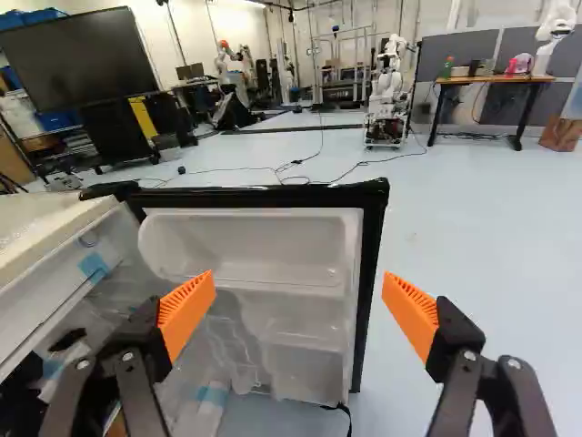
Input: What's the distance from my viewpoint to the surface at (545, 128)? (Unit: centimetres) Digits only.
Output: 245.0
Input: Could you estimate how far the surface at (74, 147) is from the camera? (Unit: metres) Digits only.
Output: 3.795
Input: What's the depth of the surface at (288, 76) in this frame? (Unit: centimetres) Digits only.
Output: 803.7
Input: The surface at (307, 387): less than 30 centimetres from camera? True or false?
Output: False
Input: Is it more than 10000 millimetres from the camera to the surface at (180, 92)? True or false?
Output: False
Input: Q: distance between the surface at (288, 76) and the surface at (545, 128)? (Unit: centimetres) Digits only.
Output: 788.7
